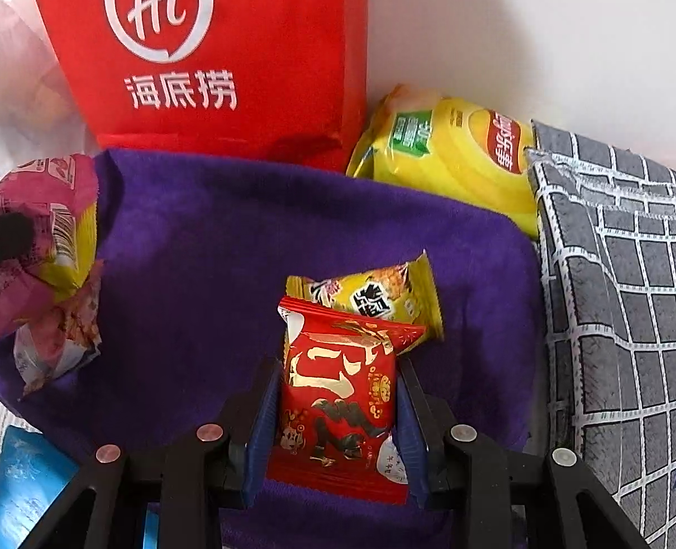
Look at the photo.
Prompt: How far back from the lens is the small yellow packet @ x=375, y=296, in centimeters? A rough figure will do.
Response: Around 14 cm.

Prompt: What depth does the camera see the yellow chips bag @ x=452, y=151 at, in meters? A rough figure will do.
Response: The camera is 0.22 m from the yellow chips bag @ x=452, y=151.

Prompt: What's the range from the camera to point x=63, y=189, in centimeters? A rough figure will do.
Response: Estimated at 13 cm.

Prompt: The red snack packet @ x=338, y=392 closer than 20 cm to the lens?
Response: Yes

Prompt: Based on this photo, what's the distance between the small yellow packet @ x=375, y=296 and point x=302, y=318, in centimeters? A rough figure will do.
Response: They're about 4 cm apart.

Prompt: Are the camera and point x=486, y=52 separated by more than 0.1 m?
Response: Yes

